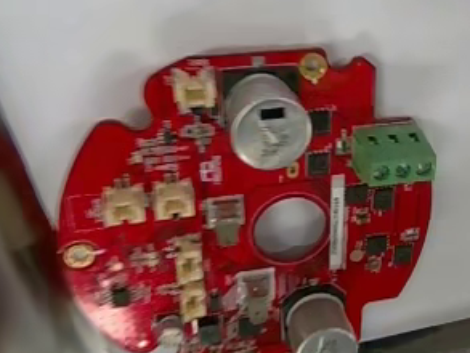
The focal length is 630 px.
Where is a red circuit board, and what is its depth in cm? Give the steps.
Pixel: (251, 210)
Edge pixels: (67, 179), (424, 241)
Apparent span = √((424 − 67)² + (241 − 179)²) = 362 px
Actual span ≈ 9.0 cm
Depth = focal length × actual span / apparent span = 630 × 9.0 / 362 = 15.7 cm
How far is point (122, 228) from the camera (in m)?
0.14
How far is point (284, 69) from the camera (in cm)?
13.7
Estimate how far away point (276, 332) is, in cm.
16.9
